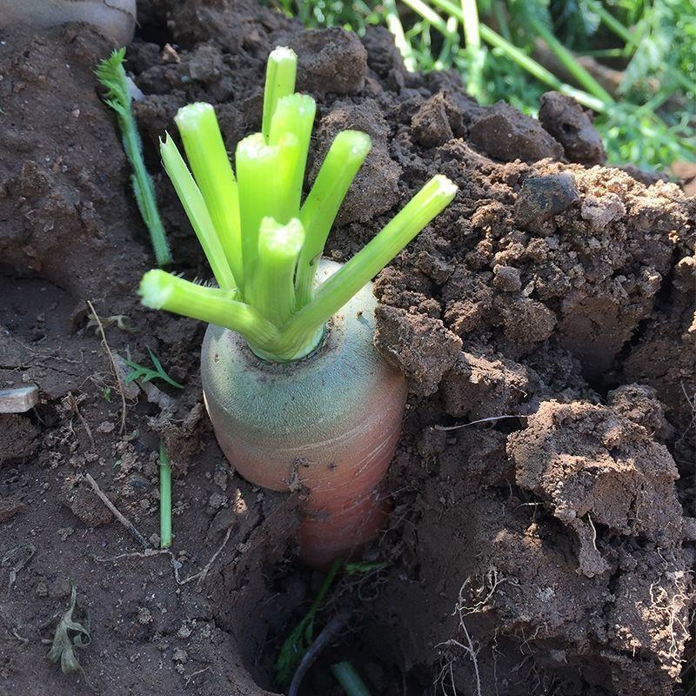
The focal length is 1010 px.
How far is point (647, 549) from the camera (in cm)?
28.0
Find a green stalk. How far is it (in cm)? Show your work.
Location: (134, 150)
Edge pixels: (111, 53), (163, 264)
Size in pixels = √((163 - 111)² + (264 - 53)²) = 217 px
True size ≈ 6.9 cm
Distance from the camera = focal length · true size / size in pixels = 1010 · 6.9 / 217 = 32.1 cm
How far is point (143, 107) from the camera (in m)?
0.32
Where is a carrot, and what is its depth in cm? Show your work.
Location: (290, 312)
Edge pixels: (272, 51), (338, 556)
Size in pixels = √((338 - 272)² + (556 - 51)²) = 509 px
True size ≈ 13.0 cm
Distance from the camera = focal length · true size / size in pixels = 1010 · 13.0 / 509 = 25.8 cm
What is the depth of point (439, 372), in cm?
27.8
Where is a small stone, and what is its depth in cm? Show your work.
Location: (545, 197)
Edge pixels: (515, 216), (574, 179)
Size in pixels = √((574 - 515)² + (216 - 179)²) = 70 px
True size ≈ 2.0 cm
Distance from the camera = focal length · true size / size in pixels = 1010 · 2.0 / 70 = 28.9 cm
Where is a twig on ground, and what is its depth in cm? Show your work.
Location: (113, 364)
Edge pixels: (89, 301), (123, 431)
Size in pixels = √((123 - 89)² + (431 - 301)²) = 134 px
True size ≈ 4.0 cm
Distance from the camera = focal length · true size / size in pixels = 1010 · 4.0 / 134 = 30.1 cm
